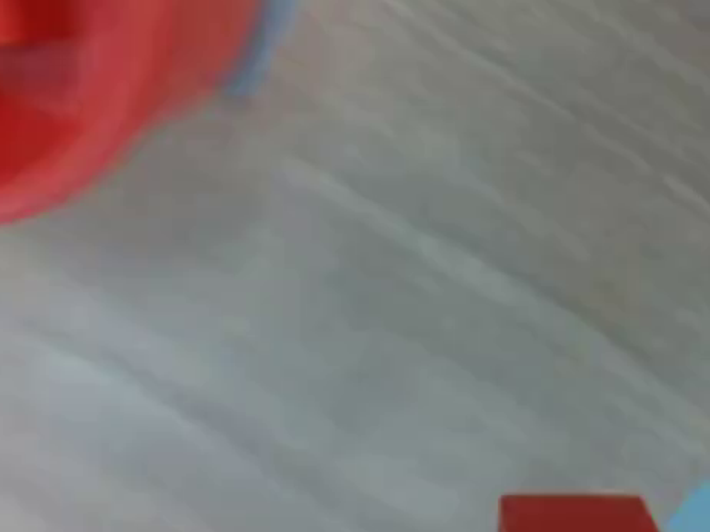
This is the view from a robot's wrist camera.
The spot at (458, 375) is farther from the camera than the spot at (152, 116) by 72 millimeters.
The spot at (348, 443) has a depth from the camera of 245 millimeters.
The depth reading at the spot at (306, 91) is 214 millimeters.
